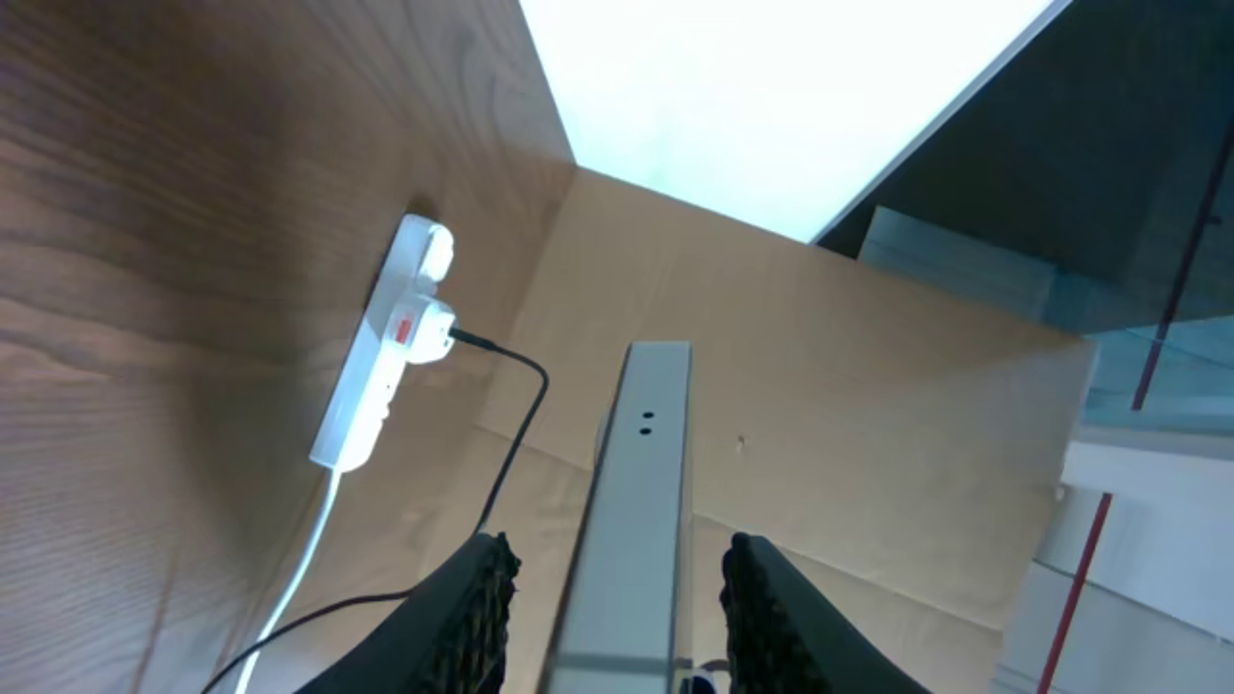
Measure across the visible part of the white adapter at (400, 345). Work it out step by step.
Real span ~ 20.4 cm
Opposite edges: (351, 469), (447, 231)
Apparent span = sqrt((447 - 351)**2 + (469 - 231)**2) = 257 px
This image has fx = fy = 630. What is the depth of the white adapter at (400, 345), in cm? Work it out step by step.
Distance = focal length * real span / apparent span = 630 * 20.4 / 257 = 50.0 cm
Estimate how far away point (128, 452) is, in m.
0.301
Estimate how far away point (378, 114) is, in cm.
40.1
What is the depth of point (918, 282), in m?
0.866
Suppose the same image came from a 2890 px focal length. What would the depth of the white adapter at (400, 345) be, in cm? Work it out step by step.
Distance = focal length * real span / apparent span = 2890 * 20.4 / 257 = 229.4 cm
